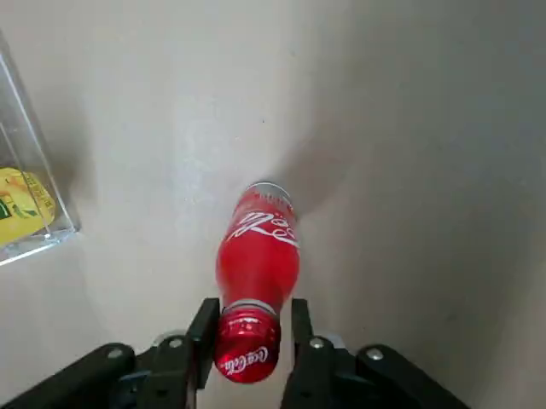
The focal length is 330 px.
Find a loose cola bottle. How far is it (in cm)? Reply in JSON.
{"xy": [257, 260], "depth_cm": 17.5}
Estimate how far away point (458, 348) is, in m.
0.342
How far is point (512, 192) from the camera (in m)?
0.289
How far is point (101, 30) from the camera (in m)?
0.271
